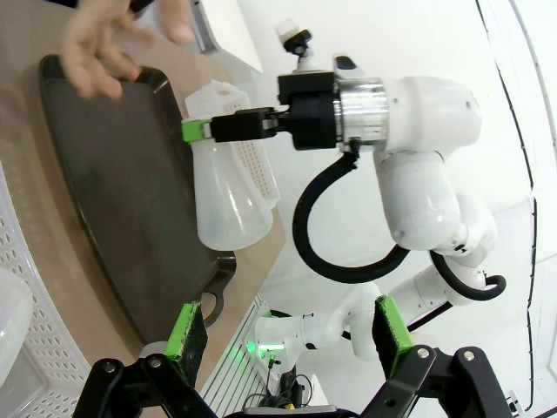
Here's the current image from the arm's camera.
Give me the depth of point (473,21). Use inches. 45.0 inches
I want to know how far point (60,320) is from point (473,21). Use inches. 71.1 inches
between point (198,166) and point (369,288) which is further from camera point (369,288)
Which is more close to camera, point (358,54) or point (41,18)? point (41,18)
